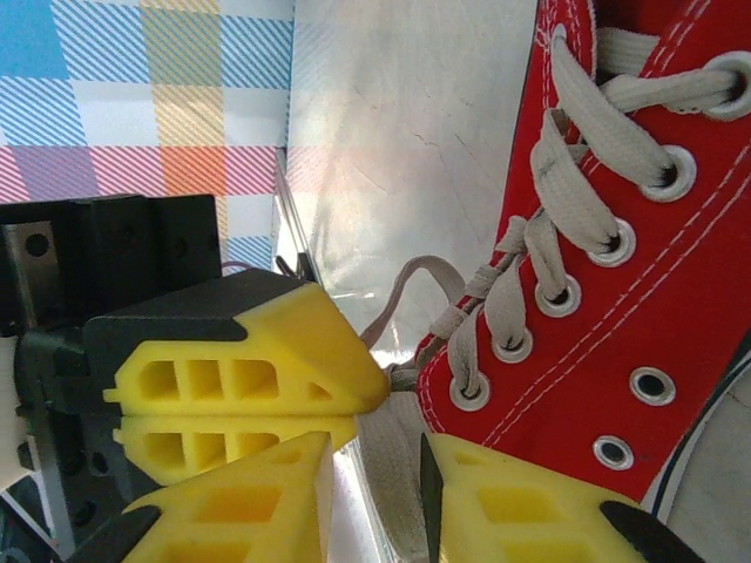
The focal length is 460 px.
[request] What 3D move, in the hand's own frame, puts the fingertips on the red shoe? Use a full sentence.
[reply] To land the fingertips on the red shoe, translate the gripper 1.8 inches to the right, 0.8 inches up and 0.5 inches forward.
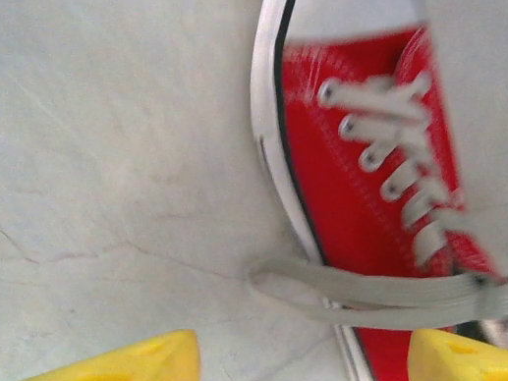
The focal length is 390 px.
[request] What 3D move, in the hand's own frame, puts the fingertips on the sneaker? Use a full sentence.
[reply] To land the fingertips on the sneaker, translate the gripper 0.8 inches to the right, 1.3 inches up and 3.5 inches forward.
